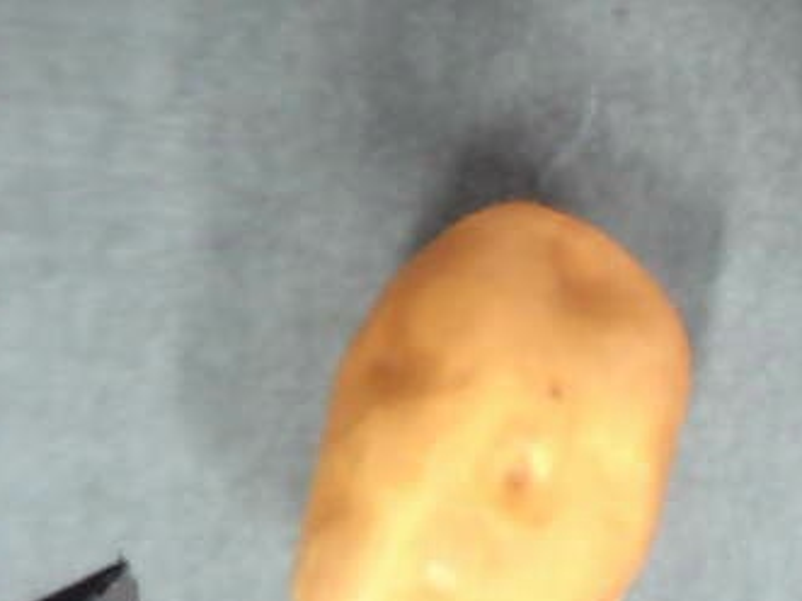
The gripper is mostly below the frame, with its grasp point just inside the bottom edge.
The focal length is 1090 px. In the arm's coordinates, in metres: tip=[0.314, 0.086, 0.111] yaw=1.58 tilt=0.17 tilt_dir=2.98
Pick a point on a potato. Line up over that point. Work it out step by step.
Potato: at (493, 456)
Where the gripper would land: (523, 486)
Offset right in the picture ≈ -0.005 m
Offset up in the picture ≈ 0.005 m
Picture right, in the arm's axes = (cos(yaw), sin(yaw)) = (cos(1.58), sin(1.58)) = (-0.009, 1.000)
Picture up, in the arm's axes = (-sin(yaw), cos(yaw)) = (-1.000, -0.009)
Move = offset right × picture right + offset up × picture up = -0.005 × (-0.009, 1.000) + 0.005 × (-1.000, -0.009) = (-0.005, -0.005) m
New position = tip + move = (0.314, 0.086) + (-0.005, -0.005) = (0.309, 0.081) m
Length of the move = √((-0.005)² + (-0.005)²) = 0.007 m
Lined up already (within 0.02 m)? 0.007 < 0.02, so yes
